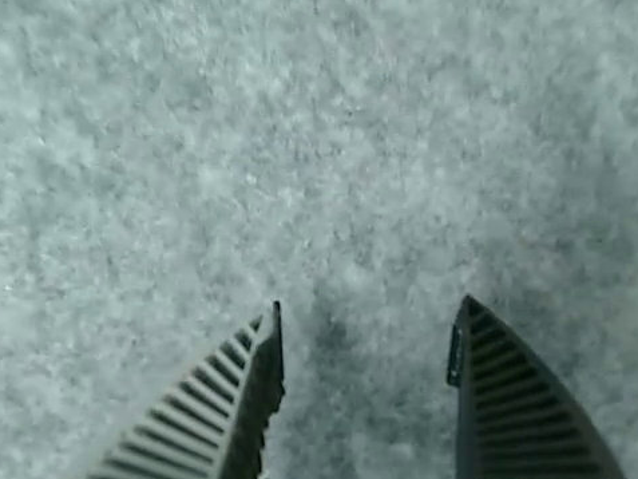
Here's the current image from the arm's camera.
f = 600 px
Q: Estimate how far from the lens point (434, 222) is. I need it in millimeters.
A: 142 mm
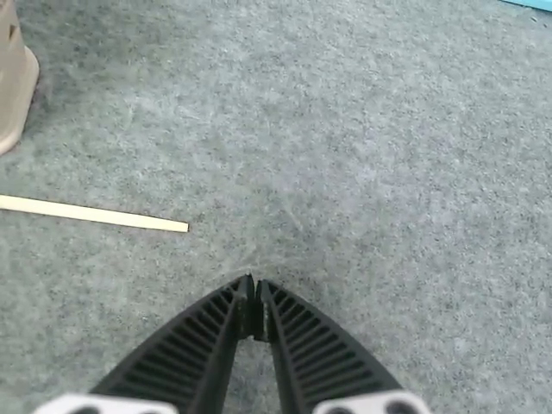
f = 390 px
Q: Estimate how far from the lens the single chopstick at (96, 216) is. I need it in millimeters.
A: 176 mm
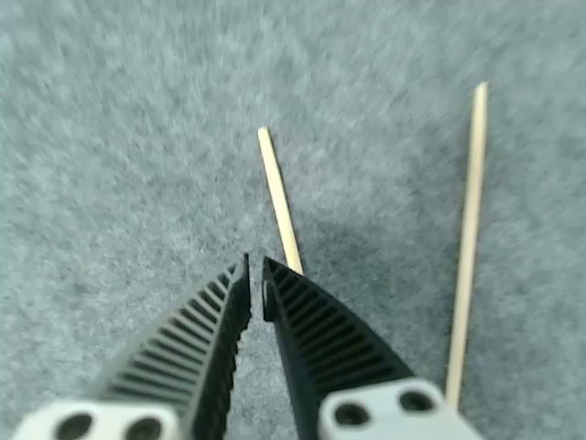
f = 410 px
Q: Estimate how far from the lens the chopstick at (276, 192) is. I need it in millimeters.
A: 186 mm
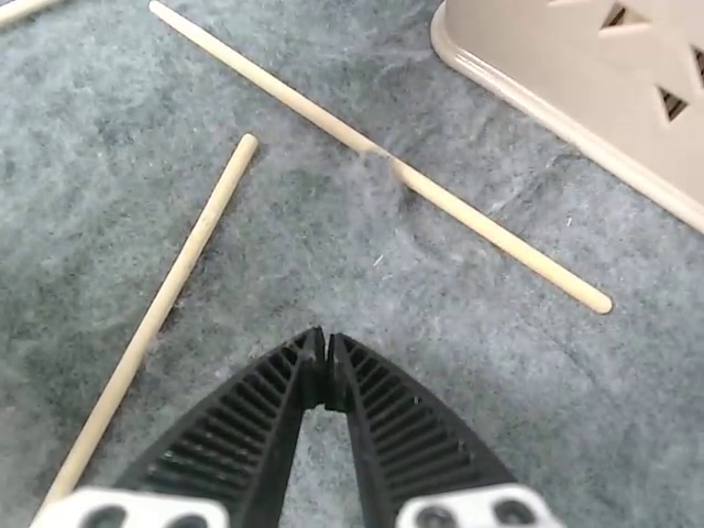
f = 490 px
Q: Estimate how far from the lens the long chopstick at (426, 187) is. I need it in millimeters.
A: 166 mm
